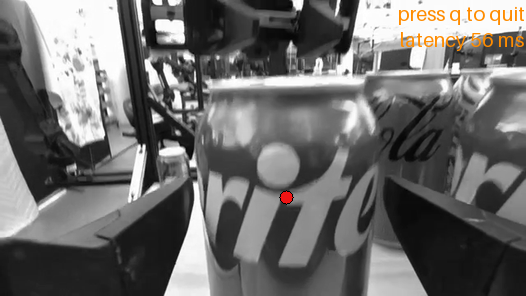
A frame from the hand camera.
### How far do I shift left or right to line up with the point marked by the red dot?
left 3 mm

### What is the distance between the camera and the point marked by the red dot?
approx. 76 mm

